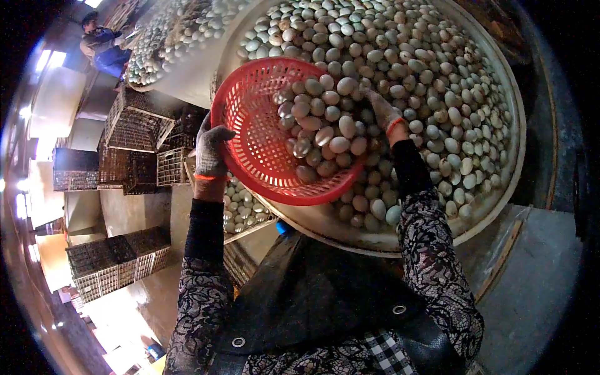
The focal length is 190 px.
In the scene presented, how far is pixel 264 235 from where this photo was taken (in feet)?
4.655

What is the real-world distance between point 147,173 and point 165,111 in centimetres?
78.2

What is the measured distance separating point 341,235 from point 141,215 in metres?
2.430

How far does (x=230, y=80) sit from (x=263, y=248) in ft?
4.192

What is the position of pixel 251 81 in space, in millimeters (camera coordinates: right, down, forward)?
(-114, -281, 416)

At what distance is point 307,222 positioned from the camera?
470 millimetres

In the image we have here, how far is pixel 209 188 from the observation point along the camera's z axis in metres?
0.323

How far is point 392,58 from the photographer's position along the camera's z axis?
1.395ft

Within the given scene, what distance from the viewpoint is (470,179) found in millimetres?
366

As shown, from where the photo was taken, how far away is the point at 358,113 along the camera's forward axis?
44.9cm

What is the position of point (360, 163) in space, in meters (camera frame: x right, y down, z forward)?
(0.164, -0.073, 0.468)

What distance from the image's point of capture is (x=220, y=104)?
342 mm

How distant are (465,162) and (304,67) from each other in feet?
1.737

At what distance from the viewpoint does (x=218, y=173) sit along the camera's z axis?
326mm

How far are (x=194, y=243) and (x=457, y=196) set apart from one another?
25.38 inches

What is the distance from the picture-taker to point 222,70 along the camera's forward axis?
0.489m

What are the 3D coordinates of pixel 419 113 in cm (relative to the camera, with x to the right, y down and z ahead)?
(36.1, -23.2, 44.3)
